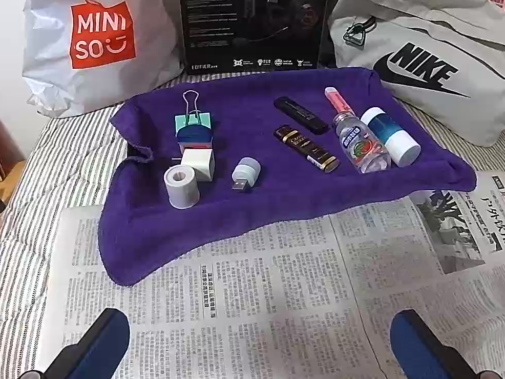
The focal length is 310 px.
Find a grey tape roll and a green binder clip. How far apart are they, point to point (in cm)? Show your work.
Grey tape roll: at (179, 186), depth ≈ 27.0 cm
Green binder clip: at (192, 117), depth ≈ 34.7 cm
Offset across the image ≈ 9.1 cm
Depth offset = 34.7 − 27.0 = 7.7 cm
Distance = √(offset across the image² + depth offset²) = √(9.1² + 7.7²) = 11.9 cm
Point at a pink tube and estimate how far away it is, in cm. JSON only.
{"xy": [337, 99], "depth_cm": 39.1}
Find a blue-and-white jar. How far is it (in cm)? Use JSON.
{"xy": [391, 135], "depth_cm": 32.2}
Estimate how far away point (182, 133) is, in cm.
30.7
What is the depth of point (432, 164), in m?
0.294
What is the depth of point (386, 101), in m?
0.374
